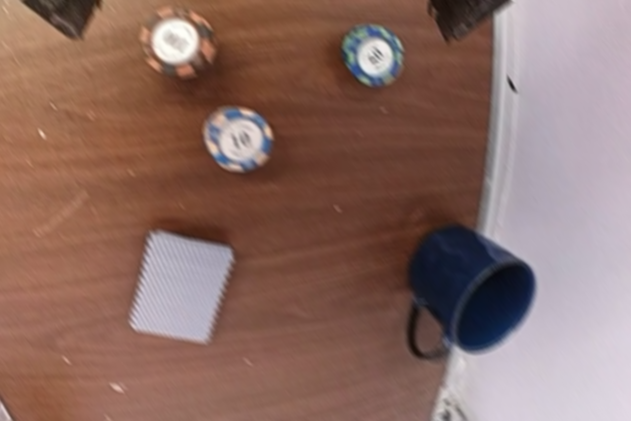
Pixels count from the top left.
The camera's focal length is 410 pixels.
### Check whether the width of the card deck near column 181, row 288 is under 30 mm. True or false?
False

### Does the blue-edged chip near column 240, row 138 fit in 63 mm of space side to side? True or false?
True

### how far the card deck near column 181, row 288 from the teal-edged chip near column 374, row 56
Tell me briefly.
About 218 mm apart.

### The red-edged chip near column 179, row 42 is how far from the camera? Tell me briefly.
Somewhere near 217 mm.

